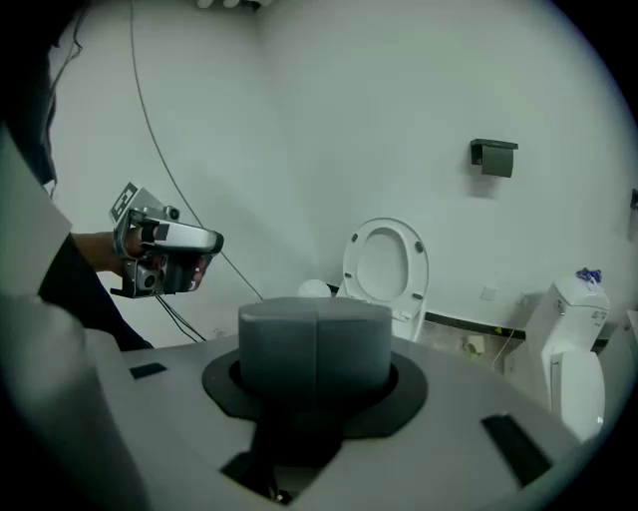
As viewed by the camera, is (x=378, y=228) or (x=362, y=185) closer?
(x=378, y=228)

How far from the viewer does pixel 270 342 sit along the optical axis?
5.4cm

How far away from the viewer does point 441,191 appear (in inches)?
21.91

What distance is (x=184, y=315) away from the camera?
1.902 ft

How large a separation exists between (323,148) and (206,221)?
2.541ft

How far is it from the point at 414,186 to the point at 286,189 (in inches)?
31.42

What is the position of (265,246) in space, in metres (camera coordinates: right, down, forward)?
(-0.340, -0.050, 0.936)

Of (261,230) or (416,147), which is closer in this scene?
(416,147)

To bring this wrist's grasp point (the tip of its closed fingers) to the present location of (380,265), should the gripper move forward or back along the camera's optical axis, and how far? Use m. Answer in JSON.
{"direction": "forward", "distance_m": 0.515}

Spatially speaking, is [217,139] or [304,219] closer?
[217,139]

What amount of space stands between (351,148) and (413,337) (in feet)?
3.127

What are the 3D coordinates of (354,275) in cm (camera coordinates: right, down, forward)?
(16.9, 10.5, 69.5)

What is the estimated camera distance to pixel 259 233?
0.893 m

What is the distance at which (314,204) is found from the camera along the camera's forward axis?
106.4 cm

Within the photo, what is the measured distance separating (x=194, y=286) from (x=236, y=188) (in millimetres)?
737

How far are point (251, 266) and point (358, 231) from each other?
2.147ft

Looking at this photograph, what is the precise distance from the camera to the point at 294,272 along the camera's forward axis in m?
1.163

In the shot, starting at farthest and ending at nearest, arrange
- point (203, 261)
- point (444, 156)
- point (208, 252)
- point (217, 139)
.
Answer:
point (217, 139) > point (444, 156) > point (203, 261) > point (208, 252)

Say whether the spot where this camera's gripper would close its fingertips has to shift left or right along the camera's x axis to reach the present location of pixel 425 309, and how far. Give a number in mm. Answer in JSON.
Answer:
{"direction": "right", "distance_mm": 443}

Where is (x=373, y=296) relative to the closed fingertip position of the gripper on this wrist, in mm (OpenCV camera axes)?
(254, 142, 537)

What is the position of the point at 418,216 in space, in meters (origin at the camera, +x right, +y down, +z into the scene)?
(0.512, -0.194, 0.681)

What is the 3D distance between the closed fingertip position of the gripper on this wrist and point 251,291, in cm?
90.2

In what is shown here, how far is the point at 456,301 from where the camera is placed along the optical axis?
726 mm

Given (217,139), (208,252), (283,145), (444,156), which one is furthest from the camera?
(283,145)

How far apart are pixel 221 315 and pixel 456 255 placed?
1332mm

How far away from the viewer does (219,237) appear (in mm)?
163

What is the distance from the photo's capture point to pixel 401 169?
2.045 ft
